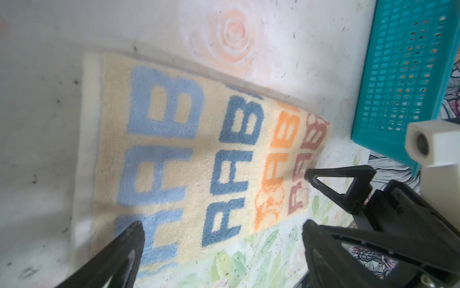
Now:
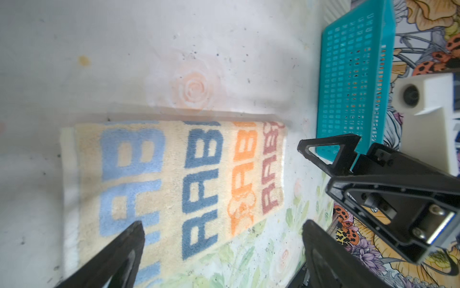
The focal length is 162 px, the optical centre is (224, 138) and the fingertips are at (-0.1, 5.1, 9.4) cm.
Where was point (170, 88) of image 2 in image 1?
[208, 23]
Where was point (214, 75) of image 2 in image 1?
[257, 19]
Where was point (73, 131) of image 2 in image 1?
[100, 57]
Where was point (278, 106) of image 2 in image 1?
[320, 75]
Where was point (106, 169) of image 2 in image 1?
[133, 116]
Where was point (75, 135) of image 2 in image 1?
[102, 61]
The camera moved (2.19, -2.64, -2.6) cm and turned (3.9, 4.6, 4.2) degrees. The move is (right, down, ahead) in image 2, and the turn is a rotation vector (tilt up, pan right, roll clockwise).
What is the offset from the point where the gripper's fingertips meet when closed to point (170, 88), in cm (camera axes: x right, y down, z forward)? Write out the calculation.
Match in image 1: (208, 23)
Lens distortion: small
Corrected for the turn = (208, 23) rotated by (-3.9, -4.6, -4.2) degrees = (188, 39)
Disparity in y = 39 - 88 = -49 px
Pixels from centre = 39 - 138 = -99 px
Depth = (focal length * move down - pixels from centre * move ahead) / disparity = (162 * (-2.64) - (-99) * (-2.6)) / (-49) = (-427.68 - 257.4) / (-49) = -685.08 / (-49) = 14.0 cm
Right of the camera: about -4.6 cm
Down from the camera: about -4.1 cm
From the fingertips = (right, down, depth) - fingertips = (-4.6, -4.1, 14.0) - (-0.1, 5.1, 9.4) = (-4.5, -9.2, 4.6) cm
Between the fingers? no
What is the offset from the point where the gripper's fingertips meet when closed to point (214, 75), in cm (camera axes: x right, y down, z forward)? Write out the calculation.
Match in image 1: (257, 19)
Lens distortion: small
Corrected for the turn = (257, 19) rotated by (-3.9, -4.6, -4.2) degrees = (235, 35)
Disparity in y = 35 - 75 = -40 px
Pixels from centre = 35 - 138 = -103 px
Depth = (focal length * move down - pixels from centre * move ahead) / disparity = (162 * (-2.64) - (-103) * (-2.6)) / (-40) = (-427.68 - 267.8) / (-40) = -695.48 / (-40) = 17.4 cm
Right of the camera: about -1.1 cm
Down from the camera: about -6.3 cm
From the fingertips = (right, down, depth) - fingertips = (-1.1, -6.3, 17.4) - (-0.1, 5.1, 9.4) = (-1.0, -11.4, 8.0) cm
Between the fingers? no
